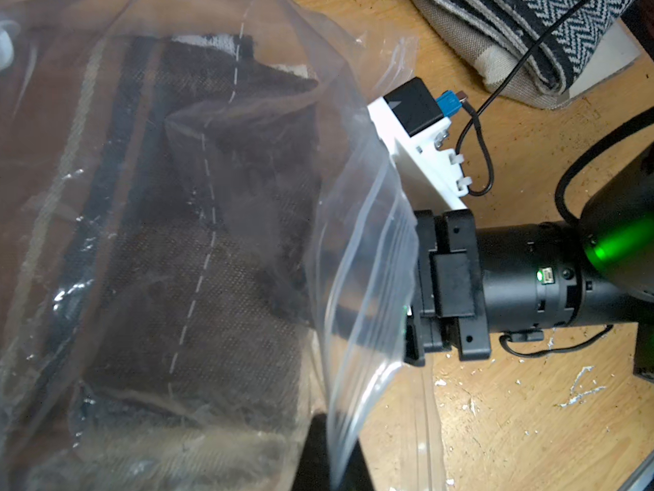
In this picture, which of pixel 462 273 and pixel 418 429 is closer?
pixel 462 273

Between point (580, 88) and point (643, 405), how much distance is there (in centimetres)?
32.3

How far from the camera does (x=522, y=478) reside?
0.298m

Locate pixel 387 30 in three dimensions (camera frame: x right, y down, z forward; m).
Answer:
(0.068, -0.225, 0.375)

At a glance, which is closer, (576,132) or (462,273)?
(462,273)

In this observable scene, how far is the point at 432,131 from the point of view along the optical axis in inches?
7.85

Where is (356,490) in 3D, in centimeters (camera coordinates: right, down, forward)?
(0.6, 4.6, 7.0)

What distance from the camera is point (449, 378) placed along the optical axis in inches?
11.96

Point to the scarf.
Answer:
[194, 241]

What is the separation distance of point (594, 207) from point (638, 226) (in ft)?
0.087

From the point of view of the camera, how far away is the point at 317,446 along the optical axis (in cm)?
8.1

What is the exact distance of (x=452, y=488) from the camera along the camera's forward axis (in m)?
0.283

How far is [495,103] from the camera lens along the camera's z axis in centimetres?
38.4

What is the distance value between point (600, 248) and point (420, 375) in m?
0.181

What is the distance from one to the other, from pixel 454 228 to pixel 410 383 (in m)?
0.171

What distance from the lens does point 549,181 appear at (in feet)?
1.225

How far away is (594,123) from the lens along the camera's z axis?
0.411m
